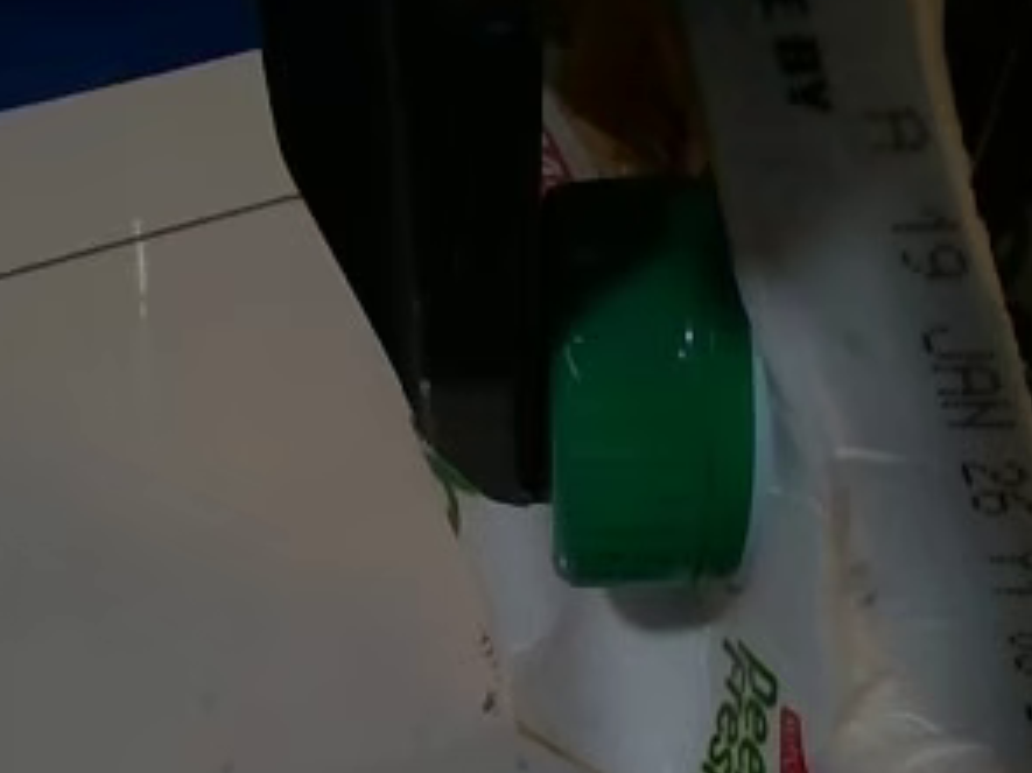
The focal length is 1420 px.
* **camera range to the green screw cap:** 8 centimeters.
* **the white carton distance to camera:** 8 centimeters.
